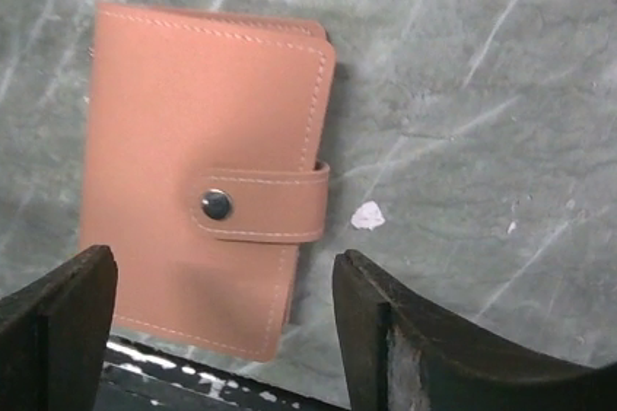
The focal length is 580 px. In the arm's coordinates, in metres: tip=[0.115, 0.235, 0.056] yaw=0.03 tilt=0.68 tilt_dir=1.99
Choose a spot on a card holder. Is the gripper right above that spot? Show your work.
Card holder: pixel (207, 184)
Going straight down, the gripper lands at: (258, 228)
Offset right in the image ≈ -0.016 m
Offset up in the image ≈ 0.012 m
Image right, in the arm's axes = (cos(yaw), sin(yaw)) = (cos(0.03), sin(0.03)) = (1.000, 0.030)
Image up, in the arm's axes = (-sin(yaw), cos(yaw)) = (-0.030, 1.000)
Move = offset right · image right + offset up · image up = -0.016 · (1.000, 0.030) + 0.012 · (-0.030, 1.000) = (-0.016, 0.012) m
Target = tip + move = (0.115, 0.235) + (-0.016, 0.012) = (0.099, 0.247) m
Distance to move = √((-0.016)² + 0.012²) = 0.02000 m
Lined up (within 0.02 m)? 0.02000 ≥ 0.02, so no
